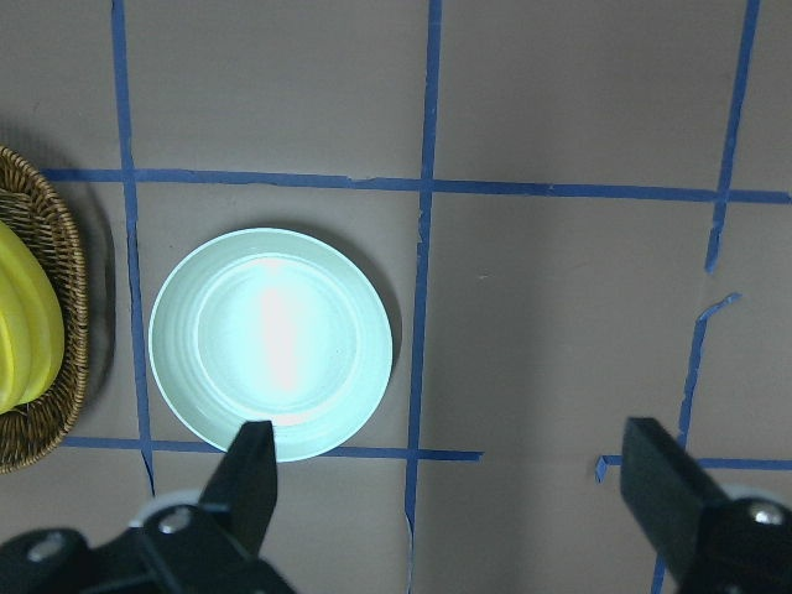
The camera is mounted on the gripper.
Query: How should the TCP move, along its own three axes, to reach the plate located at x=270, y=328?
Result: Left: 13.2 cm; down: 5.7 cm; forward: 31.8 cm.
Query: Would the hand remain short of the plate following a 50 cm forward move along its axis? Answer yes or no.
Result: No.
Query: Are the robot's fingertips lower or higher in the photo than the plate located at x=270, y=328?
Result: Lower.
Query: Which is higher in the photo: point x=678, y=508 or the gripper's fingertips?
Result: The gripper's fingertips.
